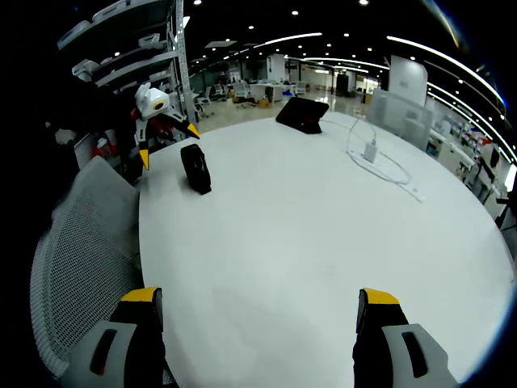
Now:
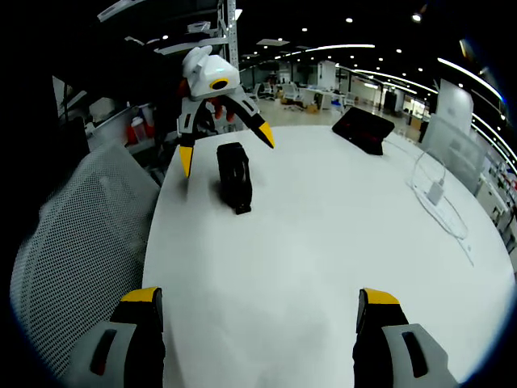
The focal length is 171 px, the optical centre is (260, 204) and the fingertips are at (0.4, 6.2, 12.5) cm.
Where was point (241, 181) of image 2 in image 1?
[200, 170]
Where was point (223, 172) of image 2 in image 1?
[186, 166]
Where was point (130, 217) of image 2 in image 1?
[120, 219]
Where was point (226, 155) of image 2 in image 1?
[187, 154]
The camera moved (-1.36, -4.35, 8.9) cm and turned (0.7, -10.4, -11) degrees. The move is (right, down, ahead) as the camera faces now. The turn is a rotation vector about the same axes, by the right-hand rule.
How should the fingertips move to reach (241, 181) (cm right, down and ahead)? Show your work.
Same point in image 1: (200, 170)
Lens distortion: too large to triangulate
Estimated depth: about 25.9 cm
Right of the camera = (x - centre x) * depth / focal length = (241 - 260) * 25.9 / 171 = -2.9 cm
Down from the camera = (y - centre y) * depth / focal length = (181 - 204) * 25.9 / 171 = -3.5 cm
From the fingertips = (right, down, depth) - fingertips = (-2.9, -3.5, 25.9) - (0.4, 6.2, 12.5) = (-3.3, -9.7, 13.4) cm
Is that point where the fingertips would close? no
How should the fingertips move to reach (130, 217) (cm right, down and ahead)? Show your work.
Same point in image 1: (120, 219)
Lens distortion: too large to triangulate
Estimated depth: about 23.4 cm
Right of the camera: about -22.4 cm
Down from the camera: about 2.1 cm
From the fingertips = (right, down, depth) - fingertips = (-22.4, 2.1, 23.4) - (0.4, 6.2, 12.5) = (-22.8, -4.1, 10.9) cm
Is that point where the fingertips would close? no
